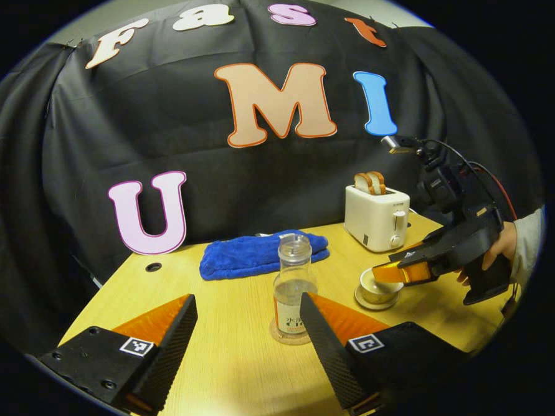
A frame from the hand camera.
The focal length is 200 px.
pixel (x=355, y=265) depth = 17 inches
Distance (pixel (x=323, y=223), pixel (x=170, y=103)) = 26 inches
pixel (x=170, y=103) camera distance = 18 inches
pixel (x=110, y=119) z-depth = 16 inches
